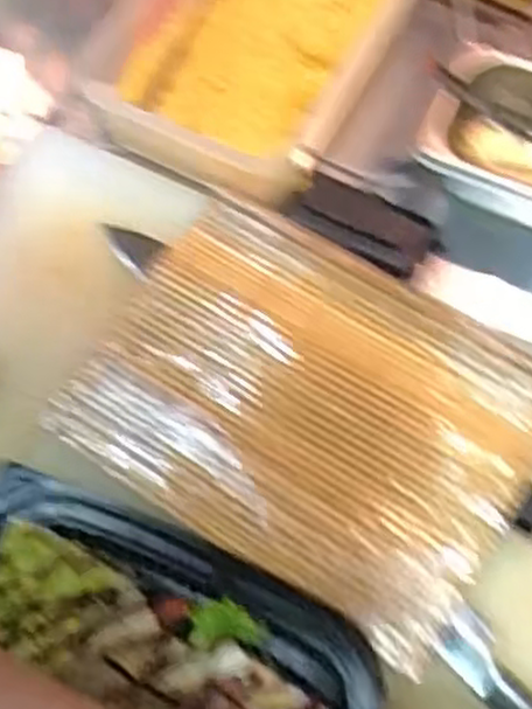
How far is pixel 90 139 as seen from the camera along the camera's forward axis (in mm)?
626

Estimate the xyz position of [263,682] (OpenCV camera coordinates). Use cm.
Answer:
(-0.1, 16.7, 45.1)

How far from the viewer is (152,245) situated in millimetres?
576

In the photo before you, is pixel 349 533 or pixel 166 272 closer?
pixel 349 533

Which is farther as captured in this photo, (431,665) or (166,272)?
(166,272)

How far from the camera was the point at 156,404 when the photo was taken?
21.46 inches

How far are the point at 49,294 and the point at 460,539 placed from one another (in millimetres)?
301

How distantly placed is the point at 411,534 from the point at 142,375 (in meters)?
0.192

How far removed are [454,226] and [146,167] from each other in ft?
0.739

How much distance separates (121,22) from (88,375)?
26.3 centimetres

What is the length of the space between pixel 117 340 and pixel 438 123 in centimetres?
25.4

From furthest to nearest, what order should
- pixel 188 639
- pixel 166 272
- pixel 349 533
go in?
pixel 166 272 → pixel 349 533 → pixel 188 639

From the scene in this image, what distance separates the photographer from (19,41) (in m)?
0.626

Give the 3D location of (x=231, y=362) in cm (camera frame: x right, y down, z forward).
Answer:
(-2.1, 0.5, 54.7)

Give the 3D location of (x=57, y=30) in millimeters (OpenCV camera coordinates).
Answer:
(-151, -235, 623)

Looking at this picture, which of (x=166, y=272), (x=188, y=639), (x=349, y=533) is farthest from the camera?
(x=166, y=272)

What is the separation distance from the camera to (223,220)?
0.573 meters

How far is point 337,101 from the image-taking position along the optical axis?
619 millimetres

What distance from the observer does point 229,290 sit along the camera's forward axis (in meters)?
0.554

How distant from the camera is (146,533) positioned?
1.632 ft

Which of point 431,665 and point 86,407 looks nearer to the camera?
point 431,665

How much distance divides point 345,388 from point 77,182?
9.79 inches

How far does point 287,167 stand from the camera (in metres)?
0.573
